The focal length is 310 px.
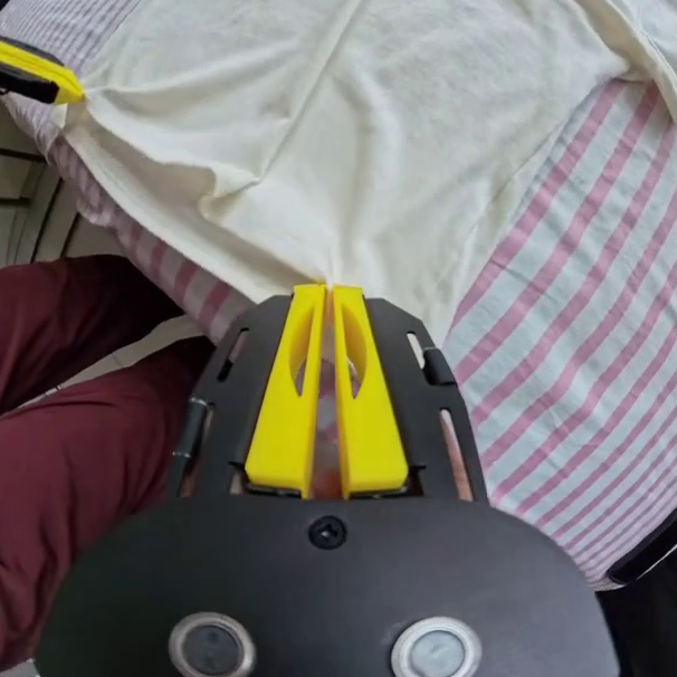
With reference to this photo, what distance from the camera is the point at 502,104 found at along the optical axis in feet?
0.503

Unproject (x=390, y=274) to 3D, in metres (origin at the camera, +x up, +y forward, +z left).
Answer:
(0.040, 0.191, -0.033)

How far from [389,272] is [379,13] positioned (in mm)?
196

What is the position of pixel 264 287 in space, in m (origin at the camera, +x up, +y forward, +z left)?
(0.031, 0.190, 0.047)

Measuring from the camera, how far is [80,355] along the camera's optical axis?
0.364m

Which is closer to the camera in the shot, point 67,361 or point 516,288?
point 516,288

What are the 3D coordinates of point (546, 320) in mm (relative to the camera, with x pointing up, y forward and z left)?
(8, 185, -141)

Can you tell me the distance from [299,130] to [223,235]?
8.8cm

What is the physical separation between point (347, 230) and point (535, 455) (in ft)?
0.700

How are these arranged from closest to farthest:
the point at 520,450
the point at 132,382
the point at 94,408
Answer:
the point at 520,450
the point at 94,408
the point at 132,382

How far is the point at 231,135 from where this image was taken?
0.181 metres

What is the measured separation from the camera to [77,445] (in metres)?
0.212

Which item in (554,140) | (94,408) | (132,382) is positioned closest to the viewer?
(554,140)

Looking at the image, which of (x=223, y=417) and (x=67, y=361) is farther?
(x=67, y=361)

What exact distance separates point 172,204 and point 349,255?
0.136 metres

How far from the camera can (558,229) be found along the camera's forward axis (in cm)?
17.2

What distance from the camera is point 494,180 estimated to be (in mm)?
168

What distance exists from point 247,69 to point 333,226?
141 mm

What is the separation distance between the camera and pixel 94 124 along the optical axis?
0.185 m

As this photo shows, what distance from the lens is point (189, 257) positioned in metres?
0.192

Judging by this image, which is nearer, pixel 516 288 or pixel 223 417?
pixel 223 417

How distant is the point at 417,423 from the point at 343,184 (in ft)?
0.528

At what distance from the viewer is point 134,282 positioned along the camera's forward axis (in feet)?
1.434
